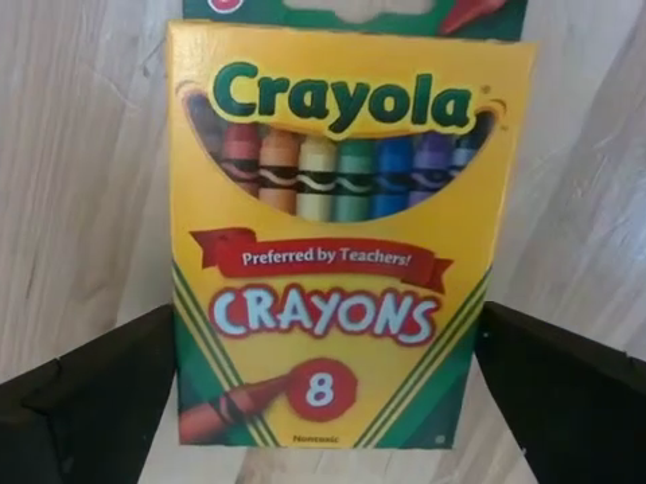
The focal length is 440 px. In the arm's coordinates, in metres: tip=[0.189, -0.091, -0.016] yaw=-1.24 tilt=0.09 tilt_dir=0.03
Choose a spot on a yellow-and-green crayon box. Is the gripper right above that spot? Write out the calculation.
Yellow-and-green crayon box: at (337, 256)
Where the gripper would land: (332, 322)
Error right in the image ≈ -0.001 m
Error up in the image ≈ 0.022 m
Image right, in the arm's axes = (cos(yaw), sin(yaw)) = (cos(-1.24), sin(-1.24)) = (0.325, -0.946)
Image up, in the arm's axes = (-sin(yaw), cos(yaw)) = (0.946, 0.325)
Move = error right × image right + error up × image up = -0.001 × (0.325, -0.946) + 0.022 × (0.946, 0.325) = (0.020, 0.008) m
New position = tip + move = (0.189, -0.091) + (0.020, 0.008) = (0.209, -0.083) m
Length of the move = √(0.020² + 0.008²) = 0.022 m
Lined up (within 0.02 m)? 0.022 ≥ 0.02, so no
